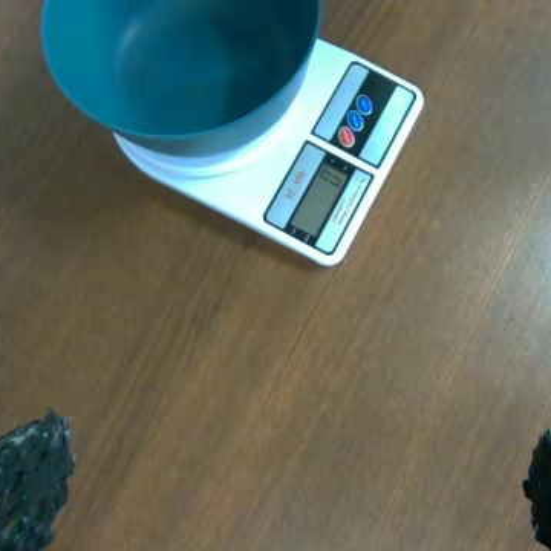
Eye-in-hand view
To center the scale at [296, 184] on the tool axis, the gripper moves 0.9 centimetres to the left and 2.5 centimetres down.
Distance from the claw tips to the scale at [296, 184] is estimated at 27.7 centimetres.
